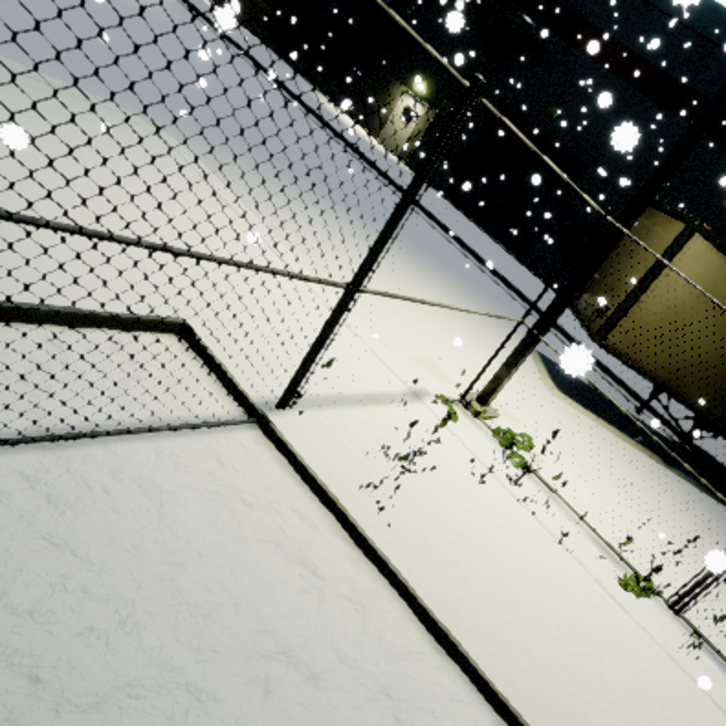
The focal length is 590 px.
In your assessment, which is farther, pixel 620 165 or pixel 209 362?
pixel 620 165

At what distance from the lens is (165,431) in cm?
446

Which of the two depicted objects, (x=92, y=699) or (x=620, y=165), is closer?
(x=92, y=699)

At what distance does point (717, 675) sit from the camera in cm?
567

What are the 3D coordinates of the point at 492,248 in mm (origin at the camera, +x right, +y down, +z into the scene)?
(5070, -4256, 22721)

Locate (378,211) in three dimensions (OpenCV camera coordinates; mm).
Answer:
(566, -3973, 16732)

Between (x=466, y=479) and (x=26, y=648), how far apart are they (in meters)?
4.17

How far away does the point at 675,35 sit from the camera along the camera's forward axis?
22.1 metres

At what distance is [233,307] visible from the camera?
640 cm

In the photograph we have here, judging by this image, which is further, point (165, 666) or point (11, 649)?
point (165, 666)

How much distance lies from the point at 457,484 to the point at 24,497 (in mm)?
3680

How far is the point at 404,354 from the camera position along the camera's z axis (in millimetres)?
8852

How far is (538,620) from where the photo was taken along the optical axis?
456 centimetres

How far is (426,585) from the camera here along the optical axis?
421 centimetres

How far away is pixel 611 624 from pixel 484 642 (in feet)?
6.32

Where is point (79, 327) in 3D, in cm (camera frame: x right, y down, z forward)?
(-215, -23, 503)

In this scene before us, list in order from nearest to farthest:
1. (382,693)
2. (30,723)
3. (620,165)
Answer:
(30,723) → (382,693) → (620,165)

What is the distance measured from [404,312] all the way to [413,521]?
6144 mm

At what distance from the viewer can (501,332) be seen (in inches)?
536

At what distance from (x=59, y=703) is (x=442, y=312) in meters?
10.2

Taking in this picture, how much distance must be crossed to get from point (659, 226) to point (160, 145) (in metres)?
8.91

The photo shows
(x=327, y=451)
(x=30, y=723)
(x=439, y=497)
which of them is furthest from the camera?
(x=439, y=497)

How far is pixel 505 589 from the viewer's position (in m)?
4.67
